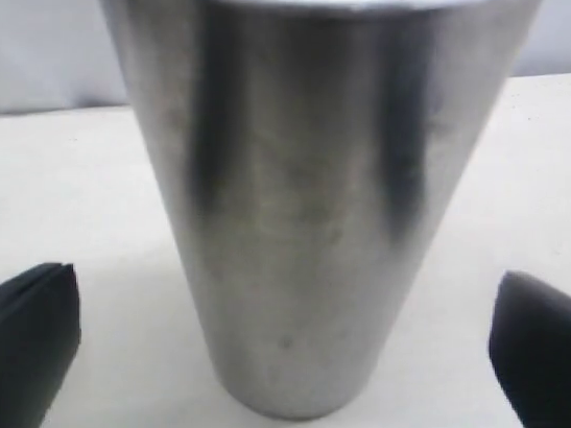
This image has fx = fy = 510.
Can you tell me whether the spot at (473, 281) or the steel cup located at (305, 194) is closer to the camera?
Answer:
The steel cup located at (305, 194) is closer to the camera.
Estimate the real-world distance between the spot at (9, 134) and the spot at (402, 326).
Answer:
Close to 22.7cm.
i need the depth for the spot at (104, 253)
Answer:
About 22.1cm.
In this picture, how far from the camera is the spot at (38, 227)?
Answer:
Around 23.1cm.
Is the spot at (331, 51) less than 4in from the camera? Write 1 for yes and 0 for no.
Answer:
1
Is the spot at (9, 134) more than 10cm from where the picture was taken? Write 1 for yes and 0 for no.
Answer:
1
